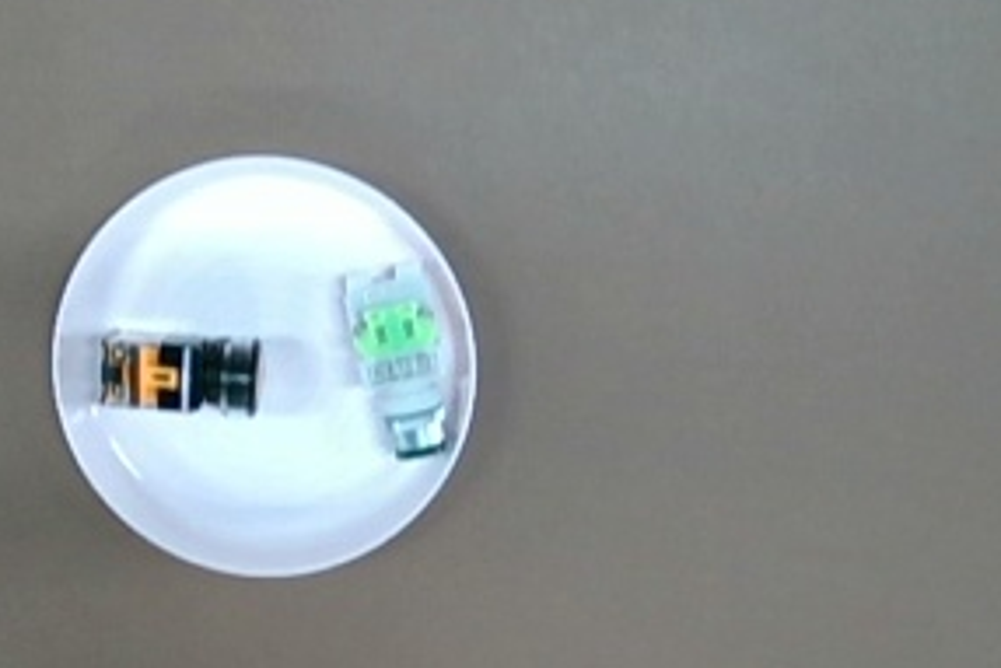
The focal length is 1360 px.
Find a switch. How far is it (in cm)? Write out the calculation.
Position in the image: (183, 379)
Opposite edges: (103, 370), (257, 376)
Apparent size = √((257 − 103)² + (376 − 370)²) = 154 px
True size ≈ 6.5 cm
Depth = focal length × true size / apparent size = 1360 × 6.5 / 154 = 57.4 cm
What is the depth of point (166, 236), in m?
0.59
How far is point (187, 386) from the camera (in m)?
0.57
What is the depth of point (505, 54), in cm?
57.5
